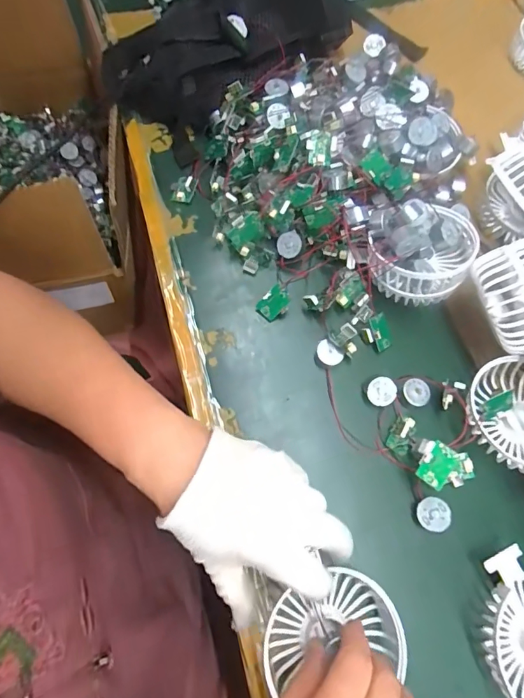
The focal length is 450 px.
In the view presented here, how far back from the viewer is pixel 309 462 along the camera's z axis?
1.169 feet

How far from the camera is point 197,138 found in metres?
0.45

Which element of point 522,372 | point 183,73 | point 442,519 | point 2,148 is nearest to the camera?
point 442,519

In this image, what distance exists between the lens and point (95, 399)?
0.30 metres

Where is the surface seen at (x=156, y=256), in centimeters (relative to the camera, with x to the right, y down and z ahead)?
(-9.8, -8.8, 41.0)

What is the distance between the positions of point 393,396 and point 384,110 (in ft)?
0.87

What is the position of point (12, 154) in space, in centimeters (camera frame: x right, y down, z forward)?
(-36.1, -28.3, 62.9)

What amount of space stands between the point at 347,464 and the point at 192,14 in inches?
17.35

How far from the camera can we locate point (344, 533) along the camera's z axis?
297 millimetres

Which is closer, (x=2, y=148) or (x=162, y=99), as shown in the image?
(x=162, y=99)

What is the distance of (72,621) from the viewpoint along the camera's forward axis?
257mm

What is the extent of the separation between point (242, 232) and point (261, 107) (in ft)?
0.43

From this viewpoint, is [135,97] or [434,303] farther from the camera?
[135,97]

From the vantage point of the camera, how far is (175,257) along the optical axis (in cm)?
40.8

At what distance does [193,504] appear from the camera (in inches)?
10.66

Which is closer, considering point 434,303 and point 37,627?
point 37,627

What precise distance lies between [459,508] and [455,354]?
123 millimetres

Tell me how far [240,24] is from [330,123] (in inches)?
5.88

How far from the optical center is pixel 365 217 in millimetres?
370

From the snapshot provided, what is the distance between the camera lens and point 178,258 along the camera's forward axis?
16.03 inches

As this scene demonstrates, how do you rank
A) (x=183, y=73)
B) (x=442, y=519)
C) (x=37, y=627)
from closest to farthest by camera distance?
(x=37, y=627), (x=442, y=519), (x=183, y=73)

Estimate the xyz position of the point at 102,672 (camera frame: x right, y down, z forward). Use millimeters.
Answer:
(-88, 177, 268)

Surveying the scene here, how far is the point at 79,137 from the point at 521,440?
68.0cm
